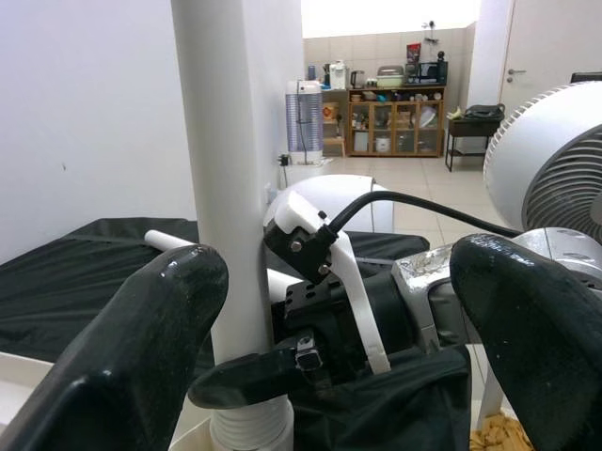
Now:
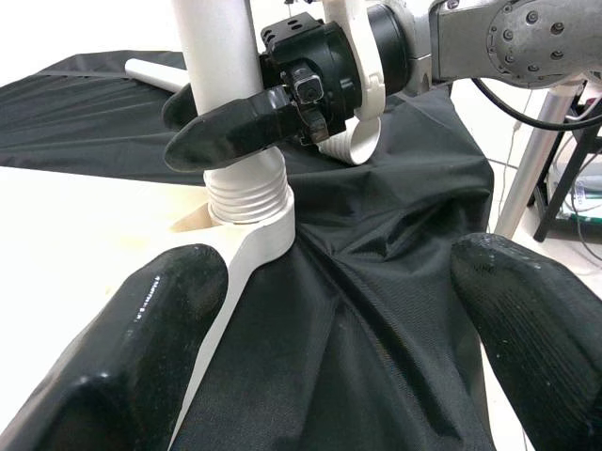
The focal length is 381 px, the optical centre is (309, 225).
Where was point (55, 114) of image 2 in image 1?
[77, 279]
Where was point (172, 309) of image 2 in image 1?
on the gripper
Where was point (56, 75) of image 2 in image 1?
[82, 239]
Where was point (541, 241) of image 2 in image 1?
hidden
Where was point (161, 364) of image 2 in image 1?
on the gripper
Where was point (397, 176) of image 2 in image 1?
hidden
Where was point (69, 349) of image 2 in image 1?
on the gripper
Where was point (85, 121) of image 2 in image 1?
[103, 289]
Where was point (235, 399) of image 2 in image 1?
out of view
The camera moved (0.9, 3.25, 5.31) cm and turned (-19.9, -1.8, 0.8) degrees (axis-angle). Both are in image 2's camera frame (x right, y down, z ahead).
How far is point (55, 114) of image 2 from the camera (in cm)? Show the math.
Same point in image 1: (77, 279)
Lens distortion: too large to triangulate
Depth ≈ 41.8 cm
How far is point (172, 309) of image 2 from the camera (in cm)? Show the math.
Same point in image 1: it moves with the camera, so can't triangulate
Depth ≈ 7.0 cm
